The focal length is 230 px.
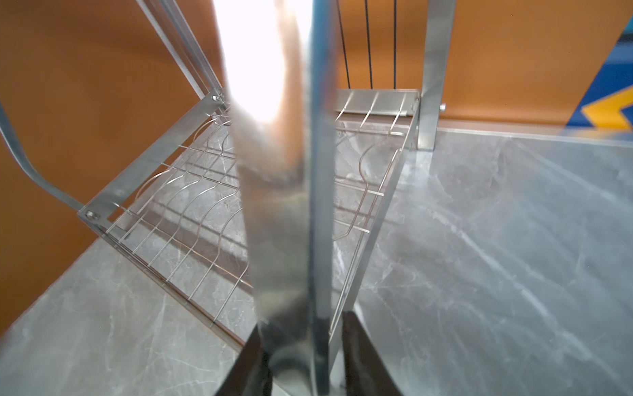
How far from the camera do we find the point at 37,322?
0.966 ft

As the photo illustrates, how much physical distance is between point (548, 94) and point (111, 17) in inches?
25.28

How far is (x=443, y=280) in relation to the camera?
0.678 feet

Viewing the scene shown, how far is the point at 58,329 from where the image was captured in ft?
0.915

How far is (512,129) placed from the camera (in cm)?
28.8

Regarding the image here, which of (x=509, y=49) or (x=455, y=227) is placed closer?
(x=455, y=227)

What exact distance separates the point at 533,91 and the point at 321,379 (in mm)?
373

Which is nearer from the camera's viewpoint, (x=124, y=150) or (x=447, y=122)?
(x=447, y=122)

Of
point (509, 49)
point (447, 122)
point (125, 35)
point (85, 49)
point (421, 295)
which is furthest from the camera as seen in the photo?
point (125, 35)

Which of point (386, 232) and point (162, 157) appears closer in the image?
point (386, 232)

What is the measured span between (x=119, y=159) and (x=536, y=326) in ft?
1.961

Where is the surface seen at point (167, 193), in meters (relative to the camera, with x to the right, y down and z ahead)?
(-0.260, -0.007, 0.390)

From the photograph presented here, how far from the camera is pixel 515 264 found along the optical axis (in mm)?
201

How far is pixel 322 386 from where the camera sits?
6.9 cm

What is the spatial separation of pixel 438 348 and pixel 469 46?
303 mm

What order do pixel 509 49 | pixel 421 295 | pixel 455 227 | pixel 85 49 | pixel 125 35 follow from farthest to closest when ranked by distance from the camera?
pixel 125 35, pixel 85 49, pixel 509 49, pixel 455 227, pixel 421 295

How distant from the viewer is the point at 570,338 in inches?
6.54

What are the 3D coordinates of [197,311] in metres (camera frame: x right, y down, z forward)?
(-0.130, 0.115, 0.247)

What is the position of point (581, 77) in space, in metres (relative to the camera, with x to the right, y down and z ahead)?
(0.284, -0.121, 0.253)

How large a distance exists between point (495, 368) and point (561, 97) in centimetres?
29.1

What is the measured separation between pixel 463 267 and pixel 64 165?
22.08 inches

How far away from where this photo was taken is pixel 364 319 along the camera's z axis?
0.667ft

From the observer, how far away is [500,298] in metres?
0.189
